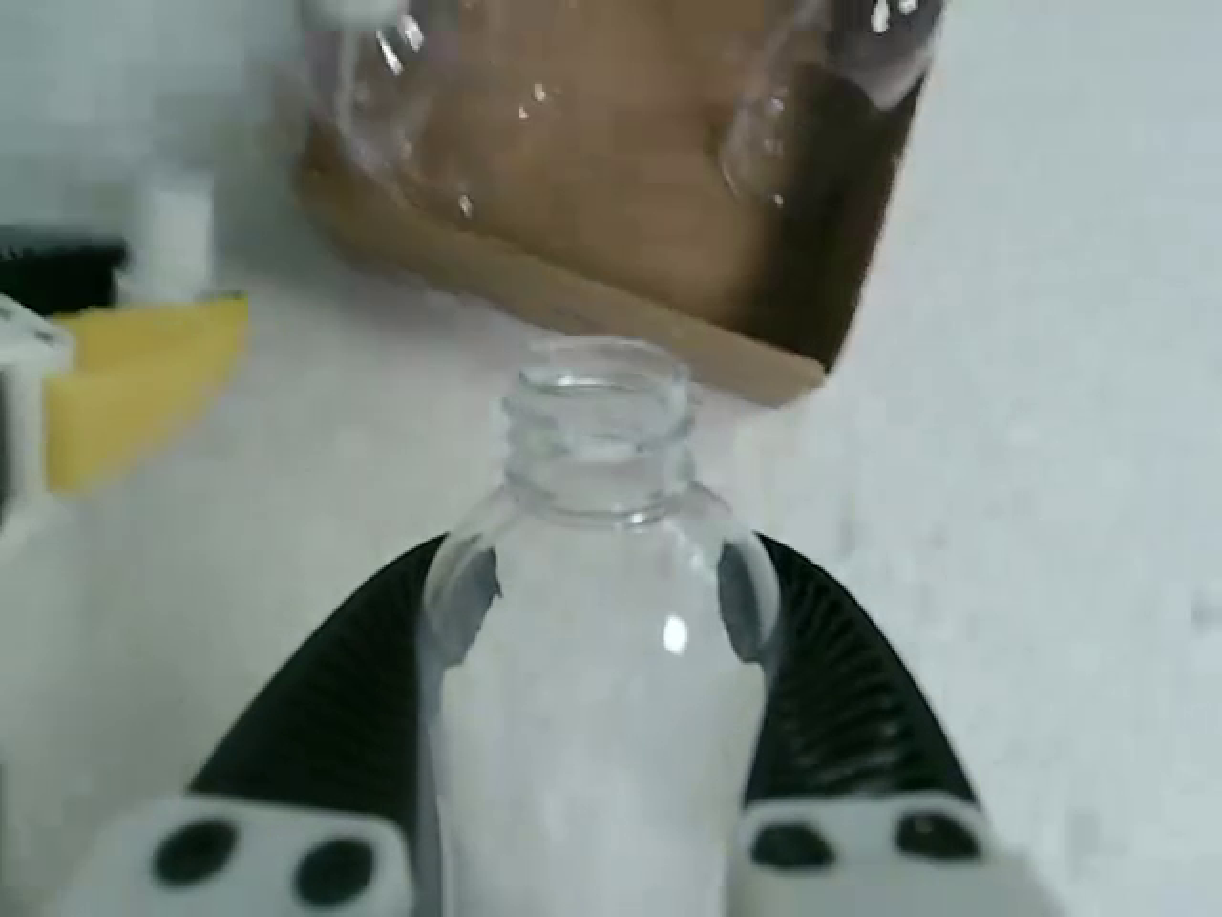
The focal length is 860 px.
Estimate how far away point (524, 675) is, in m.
0.107
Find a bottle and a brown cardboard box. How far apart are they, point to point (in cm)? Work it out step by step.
Bottle: pixel (596, 644), depth ≈ 10.7 cm
Brown cardboard box: pixel (604, 224), depth ≈ 30.3 cm
Difference in the image plane ≈ 10.6 cm
Depth difference = 30.3 - 10.7 = 19.6 cm
Straight-line distance = √(difference in the image plane² + depth difference²) = √(10.6² + 19.6²) = 22.3 cm
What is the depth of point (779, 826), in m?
0.078
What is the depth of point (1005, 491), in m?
0.296
